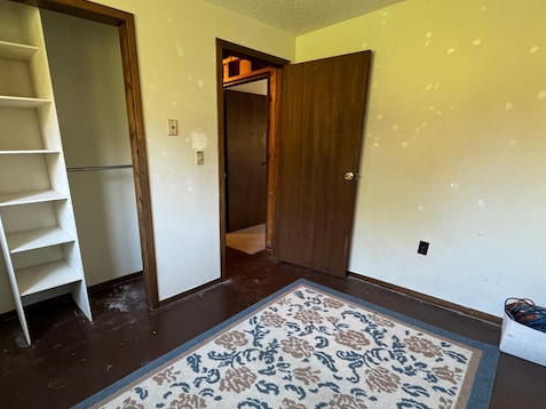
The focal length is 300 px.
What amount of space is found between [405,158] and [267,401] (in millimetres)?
2039

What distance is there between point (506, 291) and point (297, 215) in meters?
1.71

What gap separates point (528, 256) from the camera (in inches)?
84.8

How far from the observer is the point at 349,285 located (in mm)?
2800

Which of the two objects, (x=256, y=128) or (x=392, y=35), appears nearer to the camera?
(x=392, y=35)

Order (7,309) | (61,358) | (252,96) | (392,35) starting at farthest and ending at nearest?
(252,96) > (392,35) > (7,309) > (61,358)

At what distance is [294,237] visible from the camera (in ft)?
10.4

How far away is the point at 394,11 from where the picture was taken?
2486 mm

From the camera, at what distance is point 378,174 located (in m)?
2.71

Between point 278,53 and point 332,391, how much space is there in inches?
107

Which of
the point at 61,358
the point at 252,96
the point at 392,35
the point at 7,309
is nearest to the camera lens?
the point at 61,358

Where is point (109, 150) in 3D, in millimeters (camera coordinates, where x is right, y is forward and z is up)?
(-1390, 2454, 451)

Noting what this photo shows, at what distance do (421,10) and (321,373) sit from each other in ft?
8.27

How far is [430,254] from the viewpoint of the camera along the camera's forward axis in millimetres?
2520

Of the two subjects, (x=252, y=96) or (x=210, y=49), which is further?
(x=252, y=96)

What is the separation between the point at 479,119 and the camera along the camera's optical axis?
2238mm

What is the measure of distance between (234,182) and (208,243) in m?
1.87

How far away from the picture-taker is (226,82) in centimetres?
382

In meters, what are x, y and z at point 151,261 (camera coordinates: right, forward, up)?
(-0.92, 2.16, -0.43)

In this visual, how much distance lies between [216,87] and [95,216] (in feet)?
4.85

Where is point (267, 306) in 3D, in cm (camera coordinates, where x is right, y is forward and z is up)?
(-6, 234, -82)

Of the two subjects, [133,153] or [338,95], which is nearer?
[133,153]

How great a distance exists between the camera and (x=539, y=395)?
1634 mm
